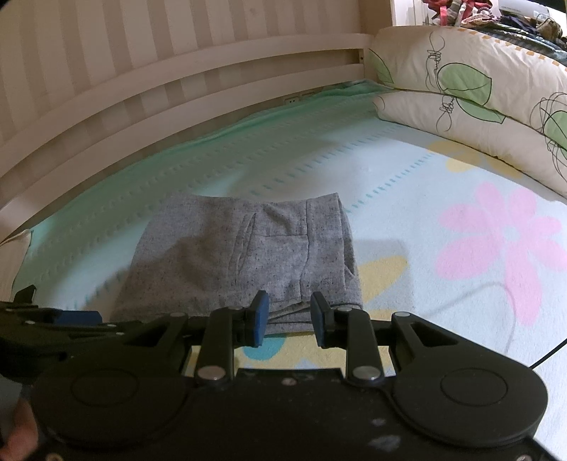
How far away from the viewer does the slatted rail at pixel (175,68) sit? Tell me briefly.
53.9 centimetres from the camera.
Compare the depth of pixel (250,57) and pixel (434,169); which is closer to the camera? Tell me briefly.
Pixel (434,169) is closer.
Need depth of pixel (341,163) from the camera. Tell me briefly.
About 50.3 centimetres.
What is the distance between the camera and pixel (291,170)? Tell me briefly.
Around 50.1 centimetres.
